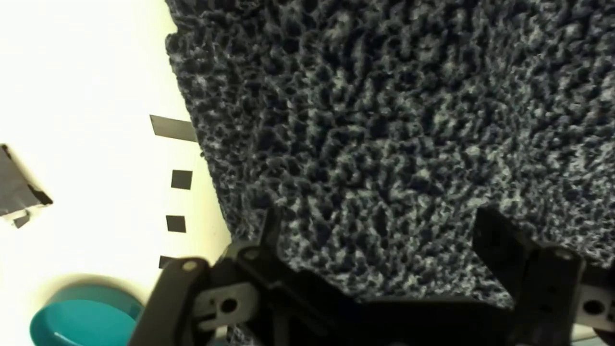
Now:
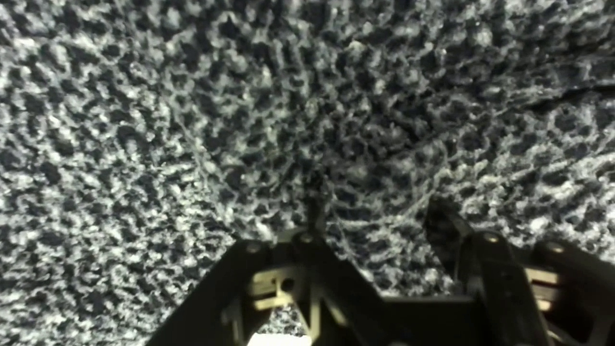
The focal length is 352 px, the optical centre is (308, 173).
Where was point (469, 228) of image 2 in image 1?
on the gripper
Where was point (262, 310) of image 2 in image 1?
on the gripper
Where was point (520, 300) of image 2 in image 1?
on the gripper
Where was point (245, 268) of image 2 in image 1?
on the gripper
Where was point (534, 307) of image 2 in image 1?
on the gripper
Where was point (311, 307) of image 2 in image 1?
on the gripper
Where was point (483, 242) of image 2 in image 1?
on the gripper
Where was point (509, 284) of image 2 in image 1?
on the gripper
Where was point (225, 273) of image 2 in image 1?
on the gripper
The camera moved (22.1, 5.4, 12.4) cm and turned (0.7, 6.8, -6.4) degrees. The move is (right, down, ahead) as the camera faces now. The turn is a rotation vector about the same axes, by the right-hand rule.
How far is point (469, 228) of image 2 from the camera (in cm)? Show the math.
Same point in image 1: it moves with the camera, so can't triangulate
Estimated depth: about 13.3 cm
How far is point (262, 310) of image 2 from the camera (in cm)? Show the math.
Same point in image 1: it moves with the camera, so can't triangulate
Estimated depth: about 11.9 cm
